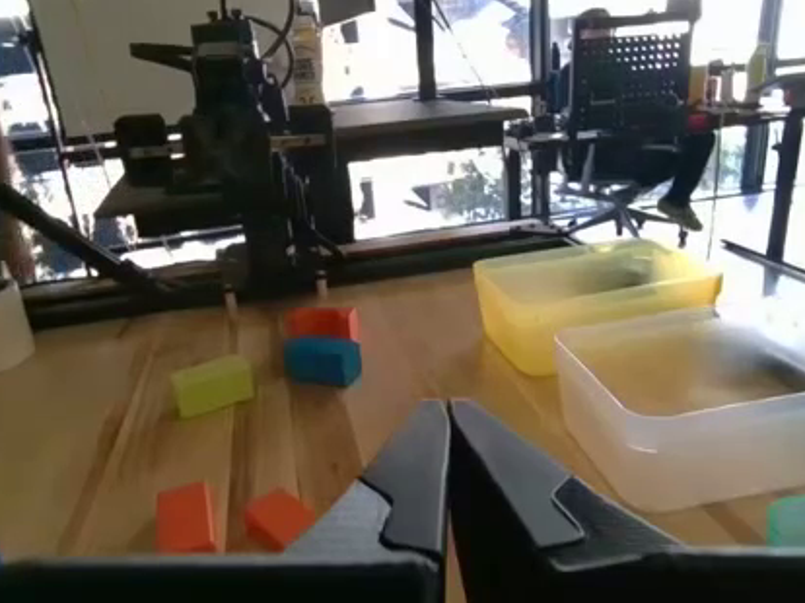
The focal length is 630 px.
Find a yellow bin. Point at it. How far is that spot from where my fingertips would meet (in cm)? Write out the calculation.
Where the fingertips would meet: at (450, 424), depth ≈ 10.9 cm
Yellow bin: at (553, 283), depth ≈ 60.0 cm
Forward = object depth − fingertip depth = 60.0 − 10.9 = 49.1 cm
Right of the fingertips ≈ 14.6 cm
Down from the fingertips ≈ -5.1 cm
Straight-line distance = √(forward² + right² + down²) = √(49.1² + 14.6² + (-5.1)²) = 51.5 cm
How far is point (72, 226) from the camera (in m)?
0.68
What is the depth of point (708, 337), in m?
0.48
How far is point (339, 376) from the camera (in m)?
0.53
